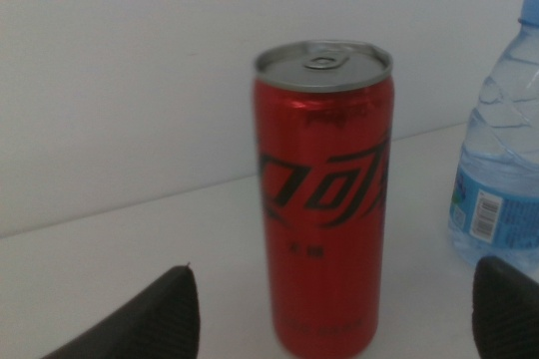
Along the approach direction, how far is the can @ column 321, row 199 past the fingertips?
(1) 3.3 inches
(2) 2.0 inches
2
